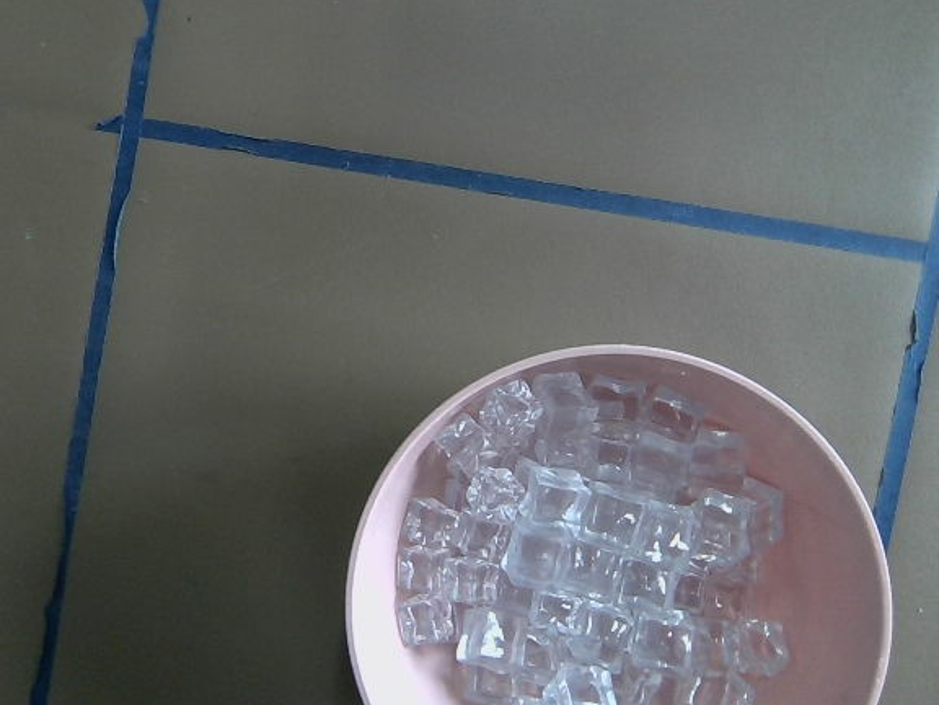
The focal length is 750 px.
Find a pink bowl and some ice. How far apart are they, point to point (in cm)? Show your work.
Pink bowl: at (825, 586), depth: about 30.4 cm
Ice: at (423, 616), depth: about 33.4 cm
Gap in the image plane: about 16.5 cm
Depth gap = 33.4 - 30.4 = 3.0 cm
Straight-line distance = sqrt(gap in the image plane^2 + depth gap^2) = sqrt(16.5^2 + 3.0^2) = 16.8 cm
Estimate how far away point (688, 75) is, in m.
0.367
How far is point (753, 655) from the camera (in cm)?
32.2
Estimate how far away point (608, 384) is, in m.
0.329
